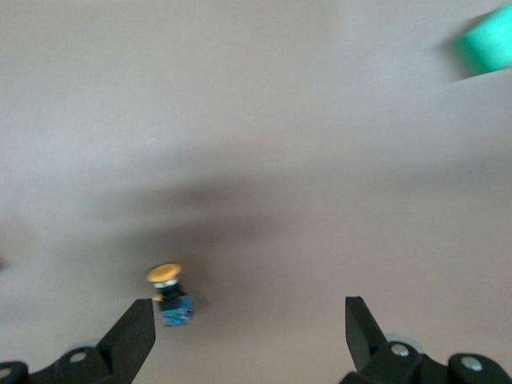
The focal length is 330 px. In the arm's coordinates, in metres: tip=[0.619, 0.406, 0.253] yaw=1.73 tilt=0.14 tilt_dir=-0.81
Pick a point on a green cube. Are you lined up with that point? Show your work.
Green cube: at (504, 39)
Spot straight below the gripper: (284, 190)
Gap right in the picture ≈ 0.222 m
Gap up in the picture ≈ 0.167 m
Picture right, in the arm's axes = (cos(yaw), sin(yaw)) = (cos(1.73), sin(1.73)) = (-0.159, 0.987)
Picture up, in the arm's axes = (-sin(yaw), cos(yaw)) = (-0.987, -0.159)
Move = gap right × picture right + gap up × picture up = 0.222 × (-0.159, 0.987) + 0.167 × (-0.987, -0.159) = (-0.200, 0.193) m
Goal = tip + move = (0.619, 0.406) + (-0.200, 0.193) = (0.419, 0.599) m
Length of the move = √((-0.200)² + 0.193²) = 0.278 m
Lined up (within 0.02 m)? 0.278 ≥ 0.02, so no
